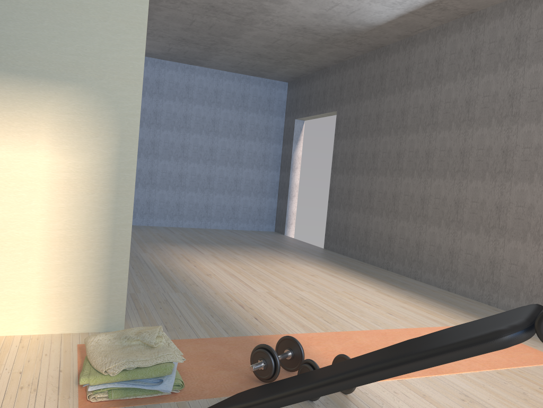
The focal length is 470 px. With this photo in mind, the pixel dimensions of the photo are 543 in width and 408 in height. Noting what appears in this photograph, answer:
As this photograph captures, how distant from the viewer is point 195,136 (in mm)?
8095

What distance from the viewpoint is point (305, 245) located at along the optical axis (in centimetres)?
727

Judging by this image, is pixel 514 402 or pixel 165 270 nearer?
pixel 514 402

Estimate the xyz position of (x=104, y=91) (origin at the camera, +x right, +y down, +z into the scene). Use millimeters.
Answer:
(-915, -615, 2579)

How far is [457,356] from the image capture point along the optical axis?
1.05 meters

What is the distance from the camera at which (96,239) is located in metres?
2.62

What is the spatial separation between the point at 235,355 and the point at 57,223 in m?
1.19

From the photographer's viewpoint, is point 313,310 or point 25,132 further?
point 313,310

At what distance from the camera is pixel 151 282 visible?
3.96 m

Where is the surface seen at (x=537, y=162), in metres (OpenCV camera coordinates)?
(2.21, -0.34, 3.89)

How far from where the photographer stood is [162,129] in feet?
25.8

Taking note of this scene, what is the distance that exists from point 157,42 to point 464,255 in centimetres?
501

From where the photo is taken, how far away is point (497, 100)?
4.31m

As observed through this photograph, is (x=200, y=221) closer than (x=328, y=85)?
No

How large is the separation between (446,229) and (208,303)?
2649mm

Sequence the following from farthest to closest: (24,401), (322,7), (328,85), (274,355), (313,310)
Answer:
(328,85) → (322,7) → (313,310) → (274,355) → (24,401)

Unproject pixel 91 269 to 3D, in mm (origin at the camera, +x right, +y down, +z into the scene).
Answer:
(-1005, 366, 2626)

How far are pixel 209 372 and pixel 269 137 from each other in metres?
6.68

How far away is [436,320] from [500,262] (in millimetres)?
1030

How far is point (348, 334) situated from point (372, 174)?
11.0 feet

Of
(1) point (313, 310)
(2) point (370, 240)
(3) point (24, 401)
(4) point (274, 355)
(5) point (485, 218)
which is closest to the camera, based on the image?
(3) point (24, 401)

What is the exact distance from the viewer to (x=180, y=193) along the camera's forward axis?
8.07 meters

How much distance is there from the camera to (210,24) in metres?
5.74
